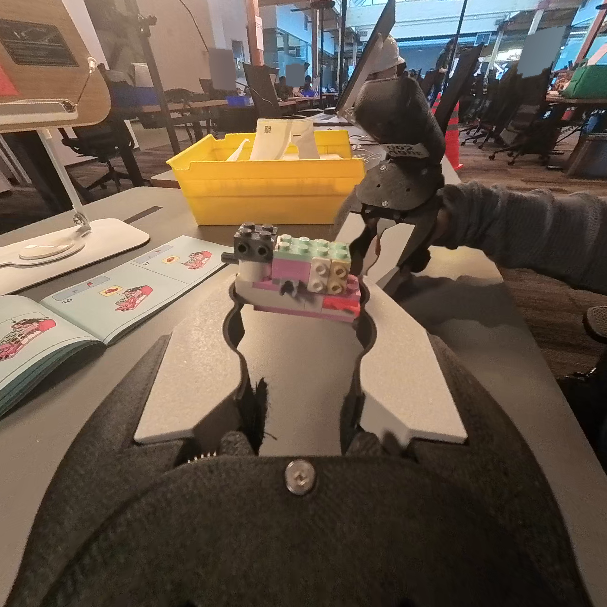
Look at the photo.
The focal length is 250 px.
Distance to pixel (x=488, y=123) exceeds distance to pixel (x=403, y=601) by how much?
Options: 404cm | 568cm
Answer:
404cm
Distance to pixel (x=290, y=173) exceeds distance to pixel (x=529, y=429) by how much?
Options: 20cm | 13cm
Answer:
20cm
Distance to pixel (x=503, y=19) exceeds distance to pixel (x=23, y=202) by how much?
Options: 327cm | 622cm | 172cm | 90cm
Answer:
172cm
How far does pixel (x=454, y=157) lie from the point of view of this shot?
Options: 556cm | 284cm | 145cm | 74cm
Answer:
284cm
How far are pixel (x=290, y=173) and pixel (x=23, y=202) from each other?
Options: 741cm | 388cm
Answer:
388cm
